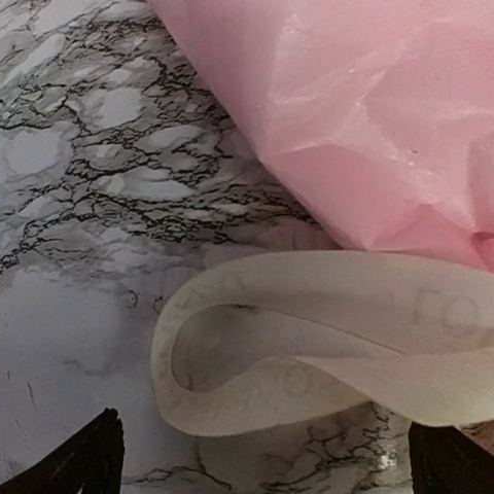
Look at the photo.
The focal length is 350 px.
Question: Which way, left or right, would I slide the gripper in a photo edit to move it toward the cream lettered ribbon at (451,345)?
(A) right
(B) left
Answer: A

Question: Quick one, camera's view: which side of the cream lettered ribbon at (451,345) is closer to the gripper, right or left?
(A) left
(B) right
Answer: A

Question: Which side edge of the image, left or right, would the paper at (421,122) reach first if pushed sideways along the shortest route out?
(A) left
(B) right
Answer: B

